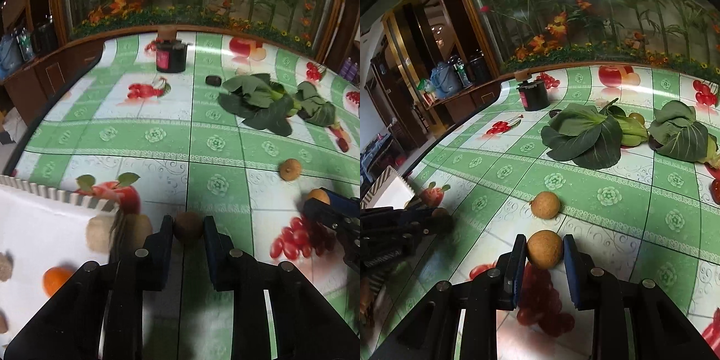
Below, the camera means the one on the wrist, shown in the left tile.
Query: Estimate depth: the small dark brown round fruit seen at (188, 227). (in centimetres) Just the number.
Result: 11.4
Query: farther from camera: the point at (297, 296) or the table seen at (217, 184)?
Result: table seen at (217, 184)
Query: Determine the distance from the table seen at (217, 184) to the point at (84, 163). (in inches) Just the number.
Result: 5.5
